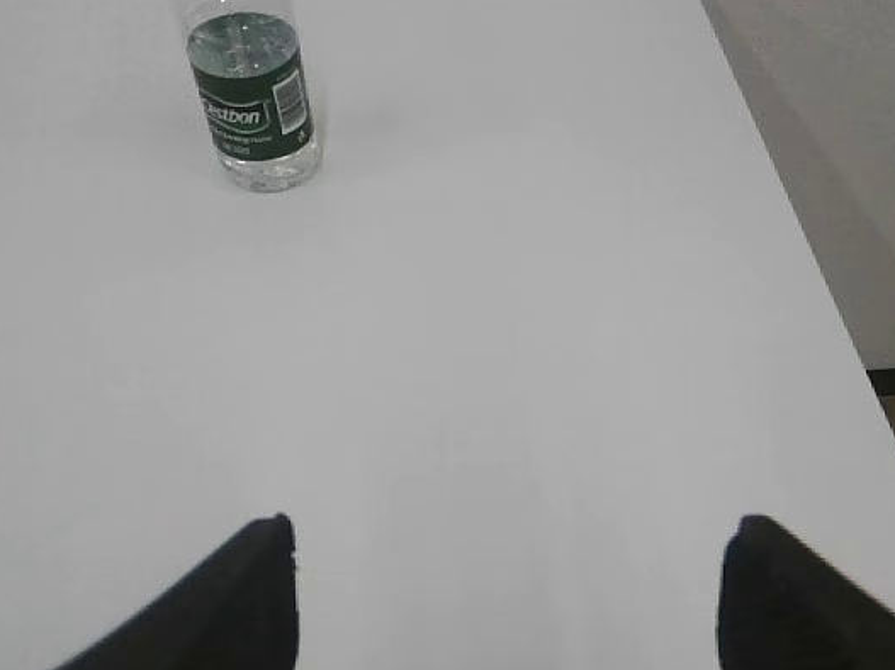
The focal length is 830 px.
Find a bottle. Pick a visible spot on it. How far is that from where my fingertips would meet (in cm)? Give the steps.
Where the fingertips would meet: pixel (503, 547), depth ≈ 12.1 cm
Bottle: pixel (242, 43), depth ≈ 41.5 cm
Forward = object depth - fingertip depth = 41.5 - 12.1 = 29.4 cm
Right of the fingertips ≈ -13.2 cm
Down from the fingertips ≈ -18.9 cm
Distance = sqrt(forward^2 + right^2 + down^2) = sqrt(29.4^2 + (-13.2)^2 + (-18.9)^2) = 37.4 cm
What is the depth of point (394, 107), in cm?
54.4
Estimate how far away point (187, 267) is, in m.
0.455
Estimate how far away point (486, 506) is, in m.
0.374
